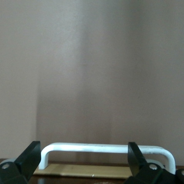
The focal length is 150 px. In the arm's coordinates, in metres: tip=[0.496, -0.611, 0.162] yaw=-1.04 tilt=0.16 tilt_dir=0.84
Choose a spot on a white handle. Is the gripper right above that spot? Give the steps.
White handle: pixel (106, 150)
Where the gripper would land: (93, 126)
Error right in the picture ~ 0.025 m
Error up in the picture ~ -0.016 m
Picture right, in the arm's axes = (cos(yaw), sin(yaw)) = (cos(-1.04), sin(-1.04)) = (0.506, -0.862)
Picture up, in the arm's axes = (-sin(yaw), cos(yaw)) = (0.862, 0.506)
Move = error right * picture right + error up * picture up = 0.025 * (0.506, -0.862) + (-0.016) * (0.862, 0.506) = (-0.001, -0.030) m
Goal = tip + move = (0.496, -0.611) + (-0.001, -0.030) = (0.495, -0.641) m
Length of the move = sqrt((-0.001)**2 + (-0.030)**2) = 0.030 m
Lined up (within 0.02 m)? 0.030 >= 0.02, so no
